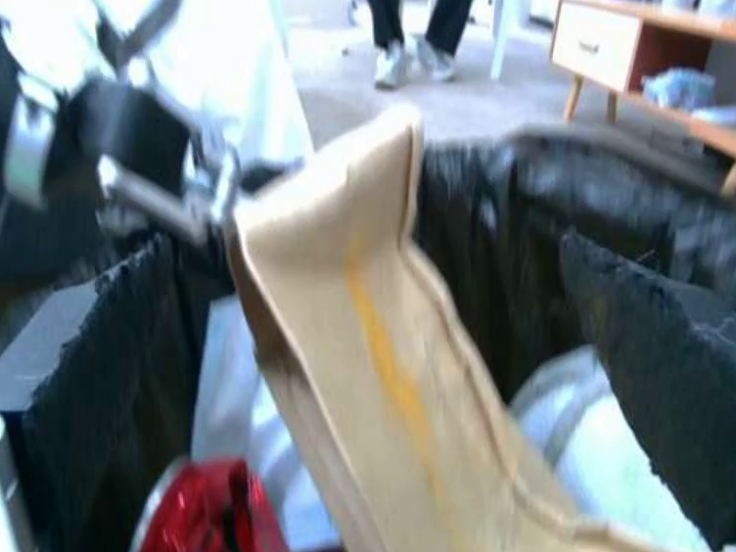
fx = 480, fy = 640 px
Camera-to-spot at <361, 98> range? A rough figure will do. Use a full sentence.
Seen from the camera, the spot at <361, 98> lies at a depth of 2.18 metres.

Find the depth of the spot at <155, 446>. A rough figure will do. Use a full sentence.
From the look of it, the spot at <155, 446> is 0.21 metres from the camera.

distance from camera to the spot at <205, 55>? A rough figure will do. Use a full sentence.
In this image, the depth of the spot at <205, 55> is roughly 0.54 metres.

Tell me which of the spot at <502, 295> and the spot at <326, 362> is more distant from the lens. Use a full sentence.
Of the spot at <502, 295> and the spot at <326, 362>, the one sitting further away is the spot at <502, 295>.

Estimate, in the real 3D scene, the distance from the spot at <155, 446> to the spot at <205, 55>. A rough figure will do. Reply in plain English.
Straight-line distance, the spot at <155, 446> to the spot at <205, 55>: 0.42 metres.

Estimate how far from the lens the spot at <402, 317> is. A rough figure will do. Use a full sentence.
The range from the camera to the spot at <402, 317> is 0.16 metres.

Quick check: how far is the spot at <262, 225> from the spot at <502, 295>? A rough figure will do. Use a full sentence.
Measured in 3D, the distance from the spot at <262, 225> to the spot at <502, 295> is 0.15 metres.

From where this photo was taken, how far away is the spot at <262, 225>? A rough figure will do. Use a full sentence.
The range from the camera to the spot at <262, 225> is 0.13 metres.

